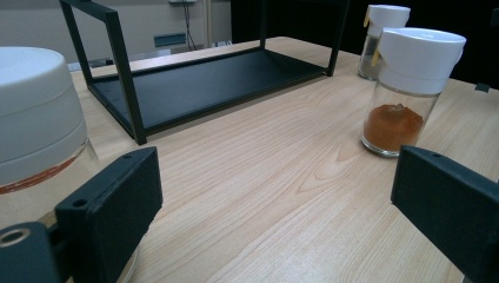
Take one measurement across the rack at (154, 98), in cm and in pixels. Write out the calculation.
Physical span ≈ 43.8 cm
Opposite edges: (82, 72), (332, 72)
Apparent span = 332 - 82 = 250 px
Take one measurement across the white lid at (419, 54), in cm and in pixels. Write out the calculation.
Physical span ≈ 6.5 cm
Opposite edges: (413, 92), (424, 28)
Apparent span = √((424 - 413)² + (92 - 28)²) = 65 px
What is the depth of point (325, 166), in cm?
27.3
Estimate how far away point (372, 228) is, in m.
0.21
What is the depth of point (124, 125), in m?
0.31
